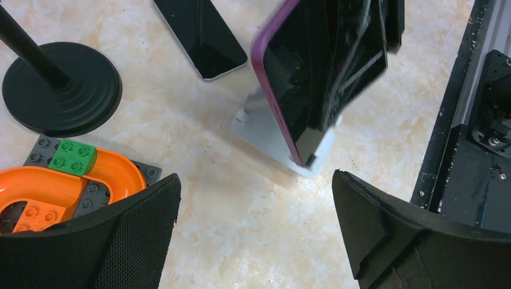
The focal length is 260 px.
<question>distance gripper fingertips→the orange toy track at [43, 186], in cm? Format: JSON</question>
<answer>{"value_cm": 22.3}</answer>
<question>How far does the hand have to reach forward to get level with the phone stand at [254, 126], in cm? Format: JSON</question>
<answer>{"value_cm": 12.7}</answer>
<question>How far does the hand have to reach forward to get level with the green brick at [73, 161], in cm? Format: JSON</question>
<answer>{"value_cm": 6.7}</answer>
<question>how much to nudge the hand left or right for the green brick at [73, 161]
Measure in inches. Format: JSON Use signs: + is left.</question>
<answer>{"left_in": 7.1}</answer>
